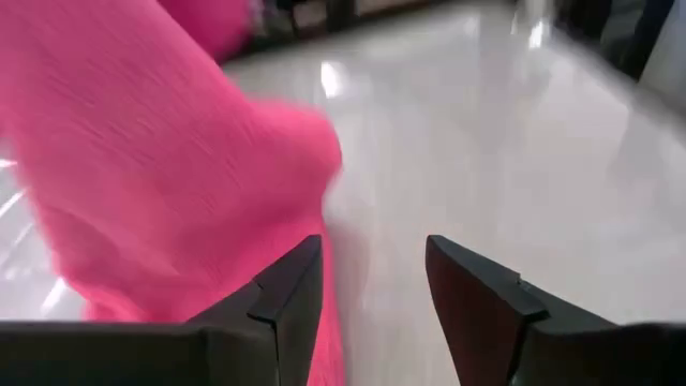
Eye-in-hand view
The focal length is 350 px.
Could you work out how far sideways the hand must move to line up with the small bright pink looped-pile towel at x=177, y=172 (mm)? Left: 78 mm
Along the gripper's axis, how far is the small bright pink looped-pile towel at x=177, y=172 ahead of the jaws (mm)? 37 mm
